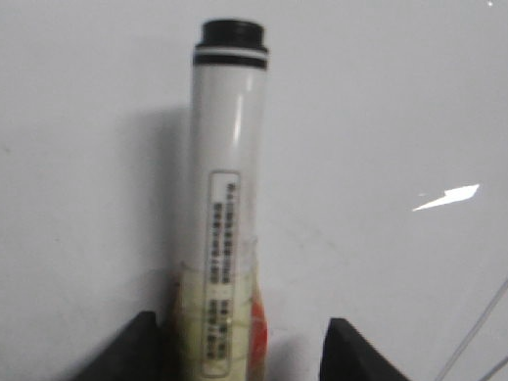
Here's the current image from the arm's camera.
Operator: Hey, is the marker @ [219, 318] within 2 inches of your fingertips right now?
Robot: Yep
